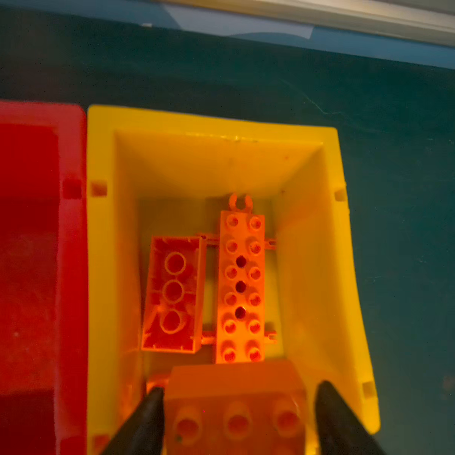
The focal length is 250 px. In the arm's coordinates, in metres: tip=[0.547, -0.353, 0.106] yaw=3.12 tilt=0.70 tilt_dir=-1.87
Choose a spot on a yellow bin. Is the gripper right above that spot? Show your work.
Yellow bin: pixel (212, 122)
Spot straight below the gripper: (234, 393)
Error right in the image ≈ -0.009 m
Error up in the image ≈ 0.109 m
Image right, in the arm's axes = (cos(yaw), sin(yaw)) = (cos(3.12), sin(3.12)) = (-1.000, 0.022)
Image up, in the arm's axes = (-sin(yaw), cos(yaw)) = (-0.022, -1.000)
Move = error right · image right + error up · image up = -0.009 · (-1.000, 0.022) + 0.109 · (-0.022, -1.000) = (0.007, -0.109) m
Target = tip + move = (0.547, -0.353) + (0.007, -0.109) = (0.554, -0.462) m
Length of the move = √(0.007² + (-0.109)²) = 0.109 m
Lined up (within 0.02 m)? 0.109 ≥ 0.02, so no
